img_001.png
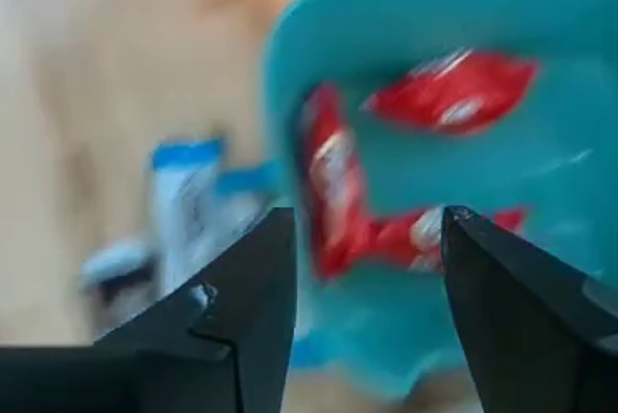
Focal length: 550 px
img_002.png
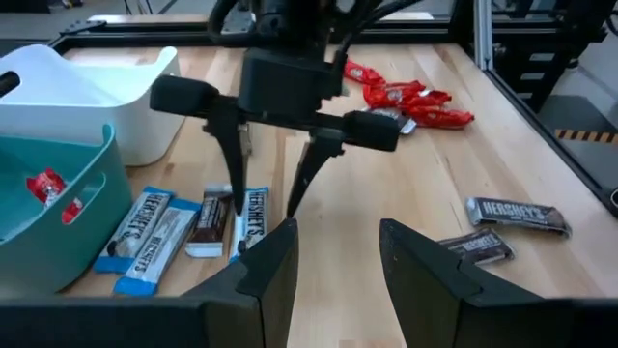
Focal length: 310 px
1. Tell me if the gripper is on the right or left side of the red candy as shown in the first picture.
Left.
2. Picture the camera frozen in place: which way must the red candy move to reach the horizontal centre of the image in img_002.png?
Right.
